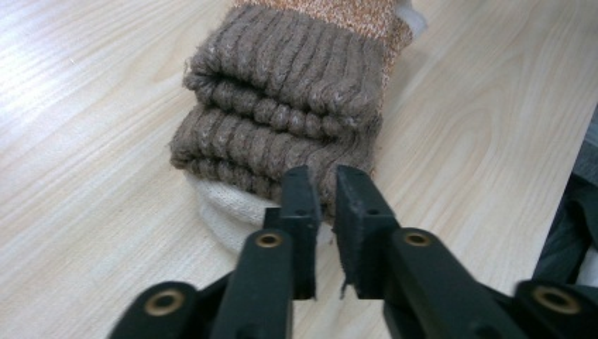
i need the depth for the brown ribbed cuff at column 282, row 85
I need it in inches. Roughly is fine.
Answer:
I'd estimate 4 inches.
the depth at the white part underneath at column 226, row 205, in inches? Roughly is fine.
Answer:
Depth: 5 inches.
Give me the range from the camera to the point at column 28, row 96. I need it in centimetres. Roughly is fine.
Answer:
The depth is 19 centimetres.
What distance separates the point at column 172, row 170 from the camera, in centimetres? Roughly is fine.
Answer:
Somewhere near 17 centimetres.
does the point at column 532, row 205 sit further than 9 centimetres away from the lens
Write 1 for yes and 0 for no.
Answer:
1
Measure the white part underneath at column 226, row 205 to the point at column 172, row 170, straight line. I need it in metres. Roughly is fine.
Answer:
Close to 0.07 metres.
